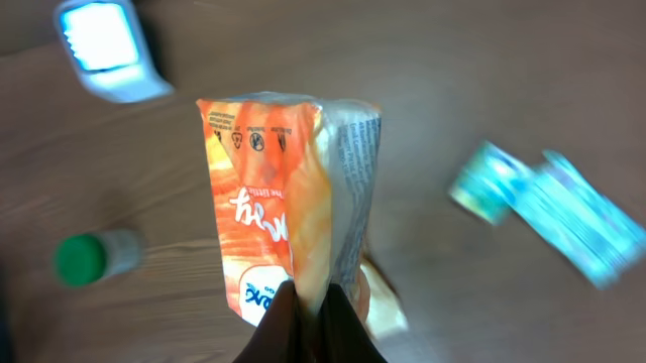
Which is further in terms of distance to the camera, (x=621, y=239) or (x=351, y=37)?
(x=351, y=37)

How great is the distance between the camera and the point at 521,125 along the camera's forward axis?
37.7 cm

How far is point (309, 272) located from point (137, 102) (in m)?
0.526

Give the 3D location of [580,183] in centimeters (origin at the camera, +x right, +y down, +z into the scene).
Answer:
(27.3, 0.3, 34.0)

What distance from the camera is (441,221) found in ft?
1.297

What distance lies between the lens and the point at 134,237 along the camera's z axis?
0.486 m

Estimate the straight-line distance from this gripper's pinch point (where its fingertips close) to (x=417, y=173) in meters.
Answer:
0.333

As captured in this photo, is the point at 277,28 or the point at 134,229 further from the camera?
the point at 134,229

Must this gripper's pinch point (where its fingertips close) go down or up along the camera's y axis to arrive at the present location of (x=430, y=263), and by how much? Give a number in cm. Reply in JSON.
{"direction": "down", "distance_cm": 6.7}

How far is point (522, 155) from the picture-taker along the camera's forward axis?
376 mm

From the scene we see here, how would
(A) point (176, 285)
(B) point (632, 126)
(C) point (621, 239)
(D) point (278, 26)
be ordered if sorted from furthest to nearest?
(A) point (176, 285), (D) point (278, 26), (B) point (632, 126), (C) point (621, 239)

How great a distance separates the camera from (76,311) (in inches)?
20.58

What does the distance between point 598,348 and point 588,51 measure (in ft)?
1.072

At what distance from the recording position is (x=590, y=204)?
0.335 metres

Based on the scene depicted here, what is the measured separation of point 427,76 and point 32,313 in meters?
0.720

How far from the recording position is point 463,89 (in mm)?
392

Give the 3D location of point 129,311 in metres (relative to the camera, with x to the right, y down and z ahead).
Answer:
(-0.292, 0.201, 0.498)

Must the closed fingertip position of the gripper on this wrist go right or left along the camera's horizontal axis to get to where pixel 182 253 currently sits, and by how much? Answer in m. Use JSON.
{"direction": "left", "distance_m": 0.202}

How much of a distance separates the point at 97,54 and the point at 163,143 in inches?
5.52

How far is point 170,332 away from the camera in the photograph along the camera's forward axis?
482 mm

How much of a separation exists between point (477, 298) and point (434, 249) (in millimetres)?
74

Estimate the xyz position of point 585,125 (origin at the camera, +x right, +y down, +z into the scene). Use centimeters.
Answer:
(29.6, -6.1, 36.1)

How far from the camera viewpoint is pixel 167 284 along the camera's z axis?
484 mm

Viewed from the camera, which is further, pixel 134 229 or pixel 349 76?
pixel 134 229

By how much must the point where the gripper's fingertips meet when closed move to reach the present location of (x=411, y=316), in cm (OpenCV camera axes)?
(11.2, 13.2, 30.6)

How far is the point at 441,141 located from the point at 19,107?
27.14 inches

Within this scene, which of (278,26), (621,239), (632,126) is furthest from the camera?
(278,26)
